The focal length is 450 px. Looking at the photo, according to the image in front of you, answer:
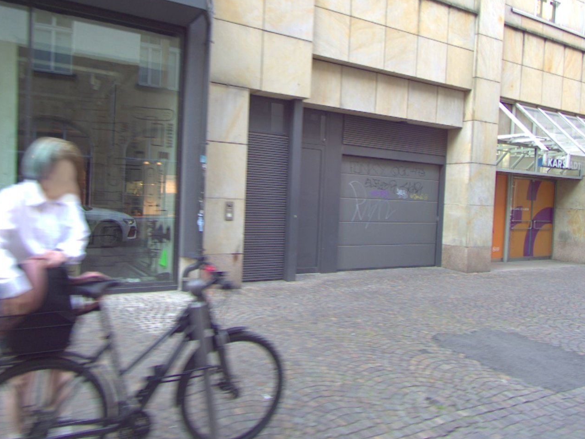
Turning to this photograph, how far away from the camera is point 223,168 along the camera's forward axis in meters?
7.05

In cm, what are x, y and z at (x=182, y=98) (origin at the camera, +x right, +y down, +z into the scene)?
(-162, -170, 649)

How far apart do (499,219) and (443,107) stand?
4.30 meters

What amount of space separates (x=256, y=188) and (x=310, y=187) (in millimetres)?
1409

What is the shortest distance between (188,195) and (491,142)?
7.44 metres

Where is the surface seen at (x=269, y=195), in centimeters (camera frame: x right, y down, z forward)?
(-42, -41, 798)

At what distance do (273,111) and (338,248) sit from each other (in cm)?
316

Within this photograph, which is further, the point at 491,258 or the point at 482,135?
the point at 491,258

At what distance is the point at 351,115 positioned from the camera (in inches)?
367

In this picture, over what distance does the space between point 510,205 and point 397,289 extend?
22.9ft

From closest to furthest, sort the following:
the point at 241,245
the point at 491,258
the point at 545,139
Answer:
the point at 241,245
the point at 545,139
the point at 491,258

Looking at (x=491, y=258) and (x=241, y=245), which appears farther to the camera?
(x=491, y=258)

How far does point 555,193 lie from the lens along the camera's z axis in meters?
14.2

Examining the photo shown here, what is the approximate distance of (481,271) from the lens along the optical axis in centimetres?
1037

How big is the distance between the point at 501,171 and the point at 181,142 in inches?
381

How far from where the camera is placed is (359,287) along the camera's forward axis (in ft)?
25.8

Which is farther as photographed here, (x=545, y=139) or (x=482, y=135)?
(x=545, y=139)

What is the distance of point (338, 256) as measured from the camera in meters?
9.58

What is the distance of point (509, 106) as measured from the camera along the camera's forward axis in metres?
11.5

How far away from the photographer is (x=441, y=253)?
433 inches

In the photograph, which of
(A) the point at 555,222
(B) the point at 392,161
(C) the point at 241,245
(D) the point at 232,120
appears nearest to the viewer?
(D) the point at 232,120

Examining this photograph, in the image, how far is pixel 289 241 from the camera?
809cm

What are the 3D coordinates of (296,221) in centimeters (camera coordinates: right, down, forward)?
(5, 4, 875)
